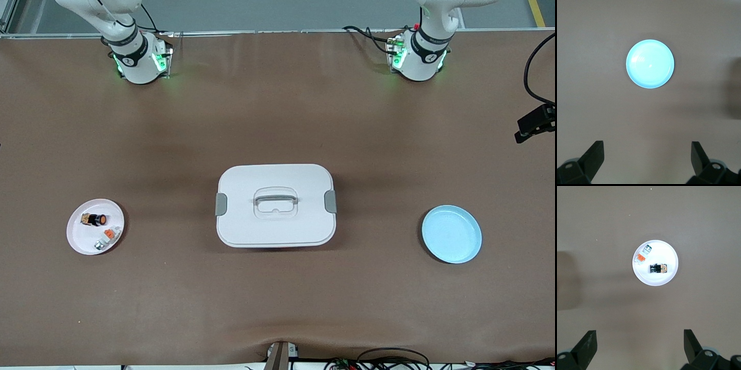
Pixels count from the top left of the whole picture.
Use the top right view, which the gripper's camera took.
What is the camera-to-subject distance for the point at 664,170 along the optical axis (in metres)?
0.660

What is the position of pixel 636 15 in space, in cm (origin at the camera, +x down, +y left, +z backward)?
(-29.2, 4.5, -56.7)

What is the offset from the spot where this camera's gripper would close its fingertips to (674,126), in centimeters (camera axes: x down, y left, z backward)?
(8.2, -10.9, -46.1)

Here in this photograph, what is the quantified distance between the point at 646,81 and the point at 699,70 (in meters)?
0.217

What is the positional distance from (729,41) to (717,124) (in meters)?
0.338

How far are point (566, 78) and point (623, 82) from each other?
23.3 cm

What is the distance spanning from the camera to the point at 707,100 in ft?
1.969

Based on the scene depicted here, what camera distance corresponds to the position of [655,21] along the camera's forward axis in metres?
0.566

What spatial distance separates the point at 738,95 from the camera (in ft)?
1.933

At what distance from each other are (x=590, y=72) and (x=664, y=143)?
42.8 centimetres

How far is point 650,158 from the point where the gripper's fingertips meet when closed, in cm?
54.2

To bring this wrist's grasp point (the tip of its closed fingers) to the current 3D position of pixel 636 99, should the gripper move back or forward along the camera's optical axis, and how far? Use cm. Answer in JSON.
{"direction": "forward", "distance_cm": 45.3}

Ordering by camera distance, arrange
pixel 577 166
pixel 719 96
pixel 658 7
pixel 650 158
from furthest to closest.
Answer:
pixel 650 158, pixel 719 96, pixel 658 7, pixel 577 166

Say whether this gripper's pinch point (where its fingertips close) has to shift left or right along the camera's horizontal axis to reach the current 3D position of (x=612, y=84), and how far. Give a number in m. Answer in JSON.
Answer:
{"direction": "left", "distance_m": 0.145}

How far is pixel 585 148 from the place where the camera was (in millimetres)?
665

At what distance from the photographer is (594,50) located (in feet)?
1.960

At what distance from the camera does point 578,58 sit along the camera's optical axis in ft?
1.988

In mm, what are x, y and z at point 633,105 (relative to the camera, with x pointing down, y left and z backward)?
(57, 62, -621)

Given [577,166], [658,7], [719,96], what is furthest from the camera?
[719,96]

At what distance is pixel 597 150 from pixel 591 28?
0.566 meters

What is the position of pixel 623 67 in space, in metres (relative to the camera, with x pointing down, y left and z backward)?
(-0.098, 0.102, -0.600)

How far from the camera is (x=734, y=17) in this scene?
54.6cm

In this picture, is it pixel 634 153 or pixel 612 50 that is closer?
pixel 612 50

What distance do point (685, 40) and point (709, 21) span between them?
11.5 cm

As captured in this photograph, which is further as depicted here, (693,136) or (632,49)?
(693,136)

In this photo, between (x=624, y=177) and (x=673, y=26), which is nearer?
(x=673, y=26)

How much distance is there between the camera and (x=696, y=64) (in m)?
0.581
